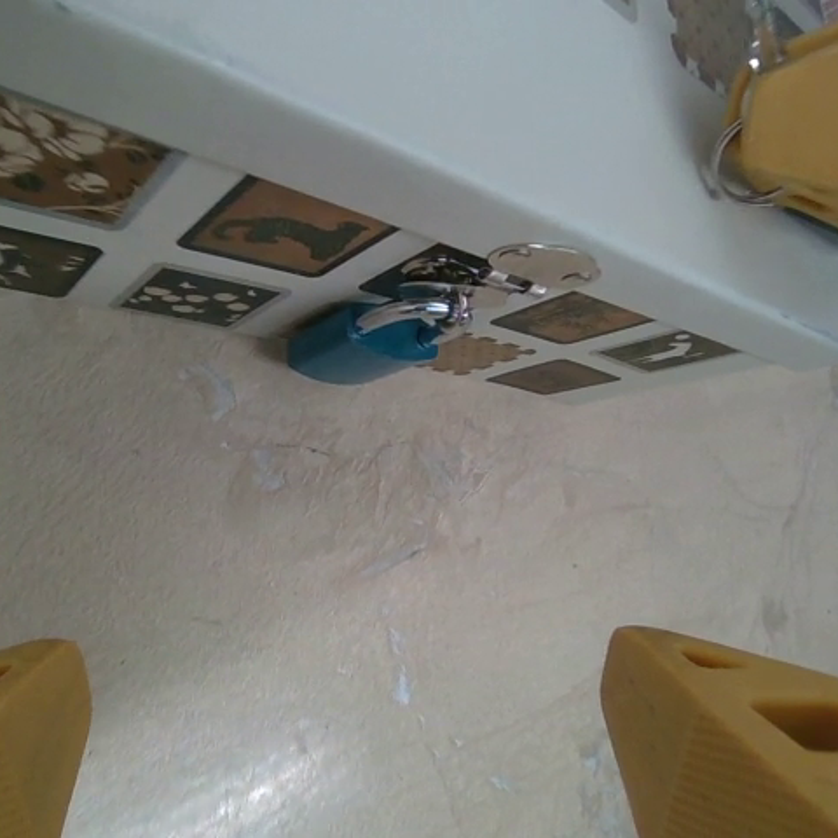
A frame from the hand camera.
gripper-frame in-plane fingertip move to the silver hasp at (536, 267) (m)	0.033 right, then 0.044 up
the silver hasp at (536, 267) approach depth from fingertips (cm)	4.5
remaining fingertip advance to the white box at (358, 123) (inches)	0.5
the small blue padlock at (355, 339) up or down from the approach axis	up
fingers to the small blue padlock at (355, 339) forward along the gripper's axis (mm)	65
